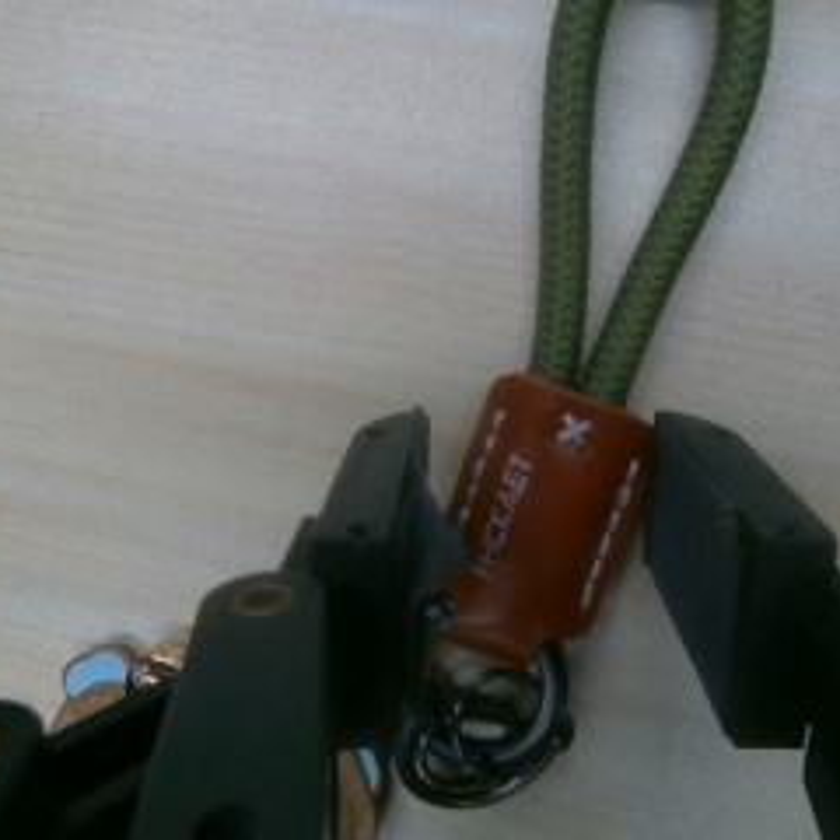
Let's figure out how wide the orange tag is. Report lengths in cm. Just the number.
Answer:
2.3
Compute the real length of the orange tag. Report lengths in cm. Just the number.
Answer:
3.4
